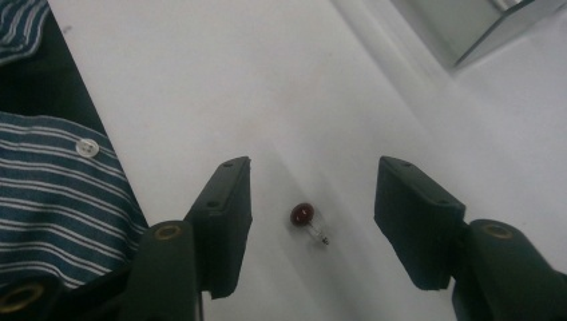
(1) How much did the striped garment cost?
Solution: The photo doesn't show what the striped garment cost, so I can't tell.
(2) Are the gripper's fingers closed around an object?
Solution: No, they're open.
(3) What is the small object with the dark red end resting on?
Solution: A white surface
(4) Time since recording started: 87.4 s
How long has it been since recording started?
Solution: 87.4 s
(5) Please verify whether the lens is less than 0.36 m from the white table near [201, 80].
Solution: yes
